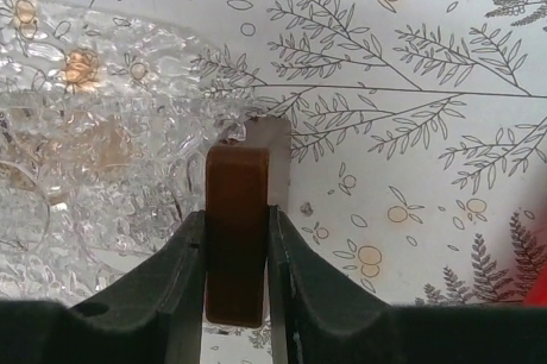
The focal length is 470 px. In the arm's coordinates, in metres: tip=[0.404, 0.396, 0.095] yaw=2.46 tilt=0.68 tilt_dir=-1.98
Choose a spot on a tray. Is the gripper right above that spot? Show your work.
Tray: pixel (65, 123)
Going straight down, the gripper lands at: (238, 223)
Offset right in the picture ≈ -0.103 m
Offset up in the picture ≈ 0.021 m
Picture right, in the arm's axes = (cos(yaw), sin(yaw)) = (cos(2.46), sin(2.46)) = (-0.777, 0.630)
Picture up, in the arm's axes = (-sin(yaw), cos(yaw)) = (-0.630, -0.777)
Move = offset right * picture right + offset up * picture up = -0.103 * (-0.777, 0.630) + 0.021 * (-0.630, -0.777) = (0.067, -0.081) m
New position = tip + move = (0.404, 0.396) + (0.067, -0.081) = (0.471, 0.315) m
Distance to move = sqrt(0.067^2 + (-0.081)^2) = 0.105 m
Lined up (within 0.02 m)? 0.105 >= 0.02, so no
